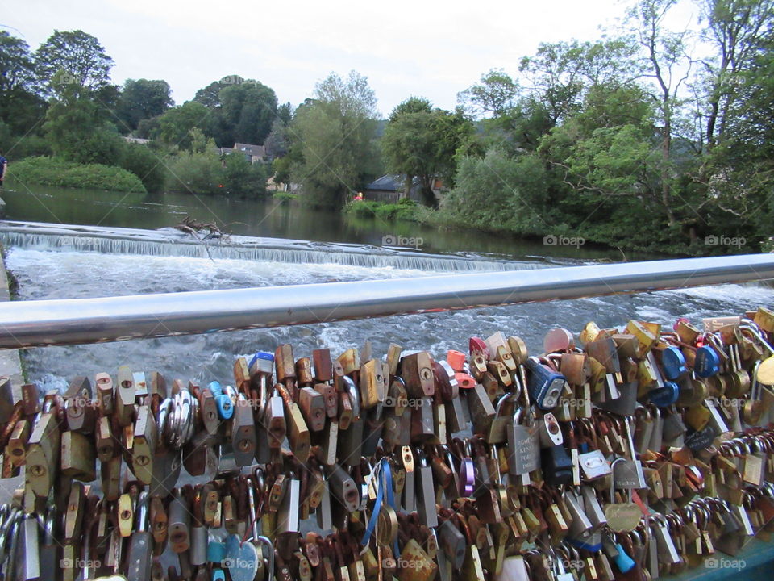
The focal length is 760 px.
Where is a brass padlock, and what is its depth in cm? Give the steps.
Position in the image: (144, 445)
Opposite edges: (143, 483), (146, 405)
Span in the image = sqrt((146 - 143)**2 + (483 - 405)**2) = 78 px
Physical span ~ 6.0 cm
Depth = focal length * physical span / span in the image = 760 * 6.0 / 78 = 58.5 cm
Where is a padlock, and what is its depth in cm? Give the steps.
Position in the image: (43, 453)
Opposite edges: (39, 496), (48, 403)
Span in the image = sqrt((48 - 39)**2 + (496 - 403)**2) = 93 px
Physical span ~ 6.9 cm
Depth = focal length * physical span / span in the image = 760 * 6.9 / 93 = 56.4 cm
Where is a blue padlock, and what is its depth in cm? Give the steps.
Position in the image: (543, 384)
Opposite edges: (533, 357), (553, 407)
Span in the image = sqrt((553 - 533)**2 + (407 - 357)**2) = 54 px
Physical span ~ 5.1 cm
Depth = focal length * physical span / span in the image = 760 * 5.1 / 54 = 71.8 cm
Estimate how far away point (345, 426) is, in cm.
64.7
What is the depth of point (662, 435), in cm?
83.5
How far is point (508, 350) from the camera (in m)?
0.721
